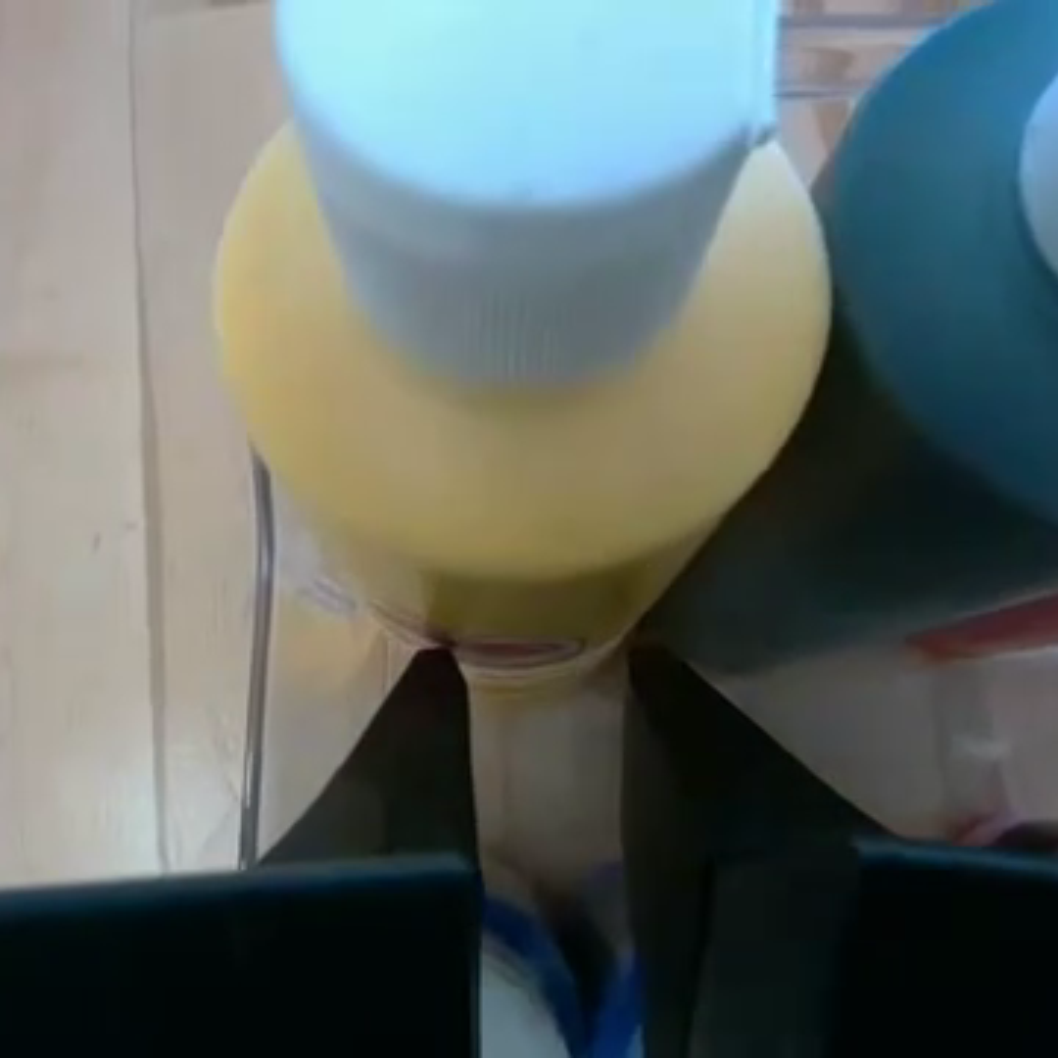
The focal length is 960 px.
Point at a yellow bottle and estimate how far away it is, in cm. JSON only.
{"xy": [524, 274], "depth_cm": 5.3}
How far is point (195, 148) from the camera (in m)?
0.241
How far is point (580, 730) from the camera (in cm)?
20.4
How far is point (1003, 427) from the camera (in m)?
0.071
